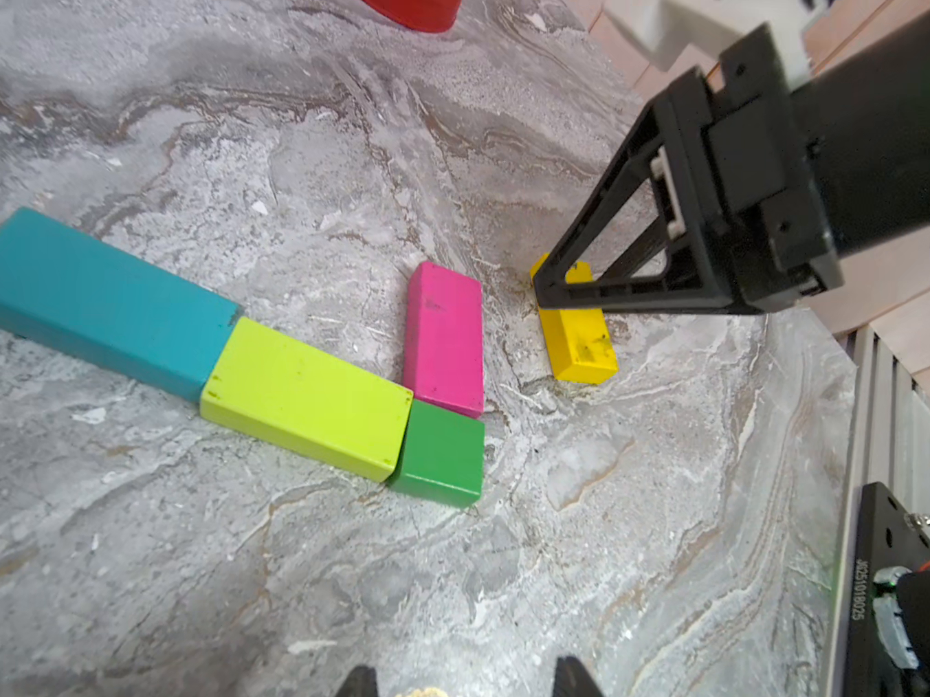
The teal brick at x=95, y=302 — depth? Use a full sentence.
In this image, the depth of the teal brick at x=95, y=302 is roughly 125 mm.
What's the grasp width for the green cube? Use a full sentence.
The span of the green cube from edge to edge is 30 mm.
how far away is the magenta brick at x=445, y=337 from the camera in this shot
Use a full sentence.
From the lens, the magenta brick at x=445, y=337 is about 178 mm away.
Say the depth of the green cube. Use a full sentence.
The z-distance from the camera to the green cube is 158 mm.
the depth at the lime brick at x=308, y=399? Use a full sentence.
The range from the camera to the lime brick at x=308, y=399 is 142 mm.
